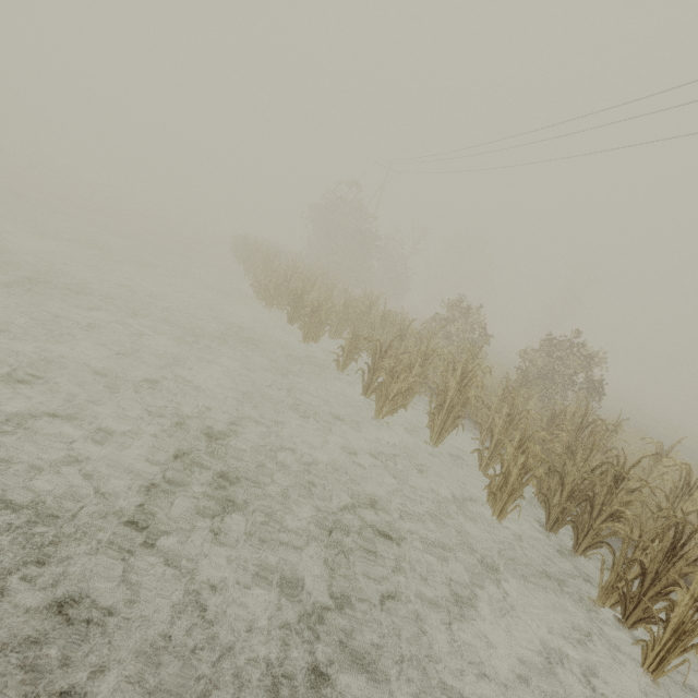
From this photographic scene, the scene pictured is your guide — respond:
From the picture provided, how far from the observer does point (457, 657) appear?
111 inches

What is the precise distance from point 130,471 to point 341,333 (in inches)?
348

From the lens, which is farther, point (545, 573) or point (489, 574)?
point (545, 573)

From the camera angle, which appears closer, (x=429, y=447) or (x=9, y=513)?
(x=9, y=513)

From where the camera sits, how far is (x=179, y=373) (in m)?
5.59

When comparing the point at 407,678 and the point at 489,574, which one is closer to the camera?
the point at 407,678

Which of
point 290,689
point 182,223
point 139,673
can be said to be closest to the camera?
point 139,673

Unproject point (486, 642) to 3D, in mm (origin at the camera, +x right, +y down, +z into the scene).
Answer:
(1202, 2561, 3041)

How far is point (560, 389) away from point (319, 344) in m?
7.63

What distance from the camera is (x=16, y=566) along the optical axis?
2250mm

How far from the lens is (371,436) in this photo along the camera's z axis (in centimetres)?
605

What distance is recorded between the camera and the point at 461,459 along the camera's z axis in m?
6.53

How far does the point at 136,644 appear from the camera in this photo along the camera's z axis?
2107 millimetres

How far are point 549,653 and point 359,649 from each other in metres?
1.93

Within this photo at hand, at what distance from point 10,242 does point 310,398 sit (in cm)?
894

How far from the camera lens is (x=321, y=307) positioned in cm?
946

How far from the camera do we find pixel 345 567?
3.23m

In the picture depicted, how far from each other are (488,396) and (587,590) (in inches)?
254

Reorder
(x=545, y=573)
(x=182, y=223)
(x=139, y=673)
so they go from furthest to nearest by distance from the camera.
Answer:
(x=182, y=223), (x=545, y=573), (x=139, y=673)

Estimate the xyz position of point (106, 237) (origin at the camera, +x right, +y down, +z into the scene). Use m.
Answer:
(-10.12, -4.66, 14.55)

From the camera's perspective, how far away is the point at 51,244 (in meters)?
10.2
